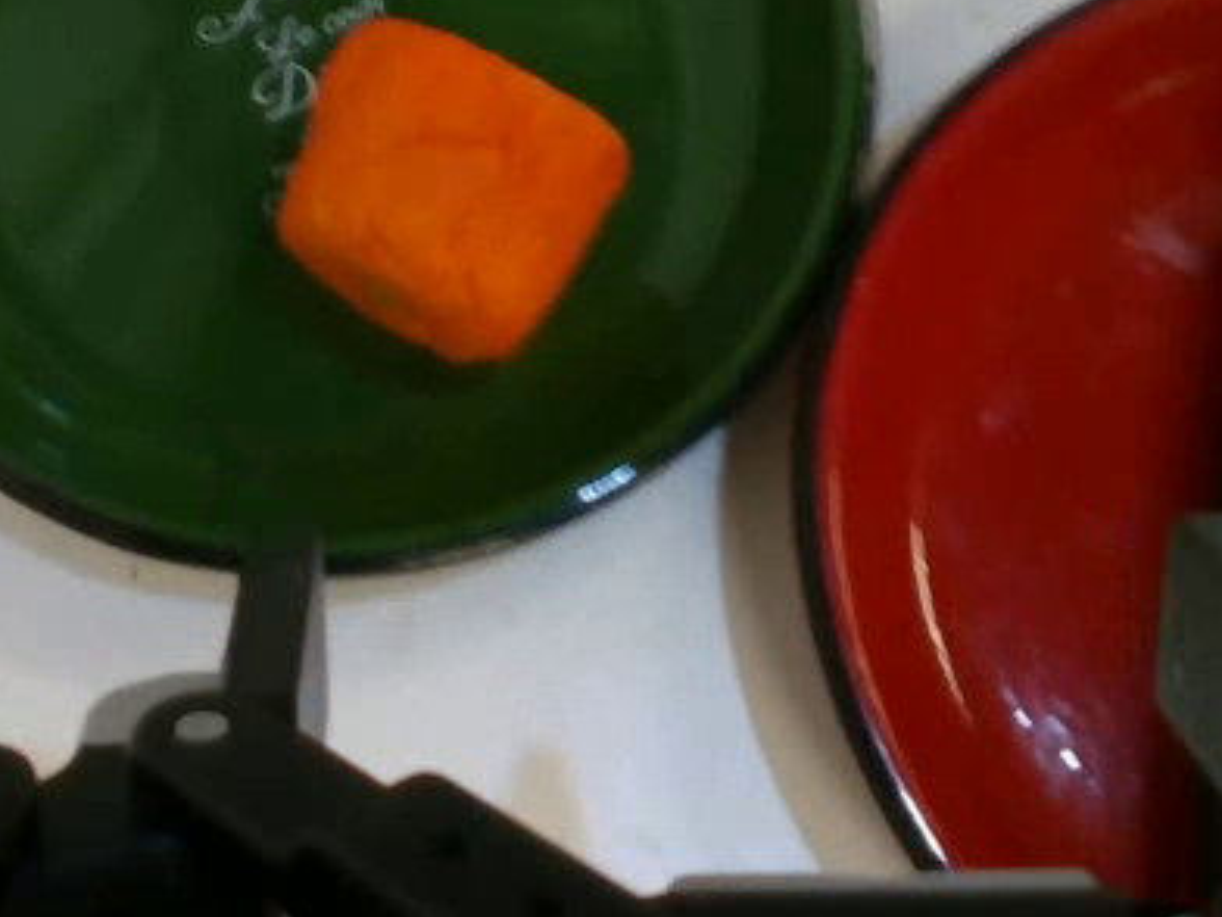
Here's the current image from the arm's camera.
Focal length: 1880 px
Of two statements, 'the red plate located at (x=1042, y=344) is left of the centre' and 'the red plate located at (x=1042, y=344) is right of the centre', which is true, the first or the second?

the second

Which side edge, right or left, would the red plate located at (x=1042, y=344) leave the frame through if it took the shortest horizontal path out?

right

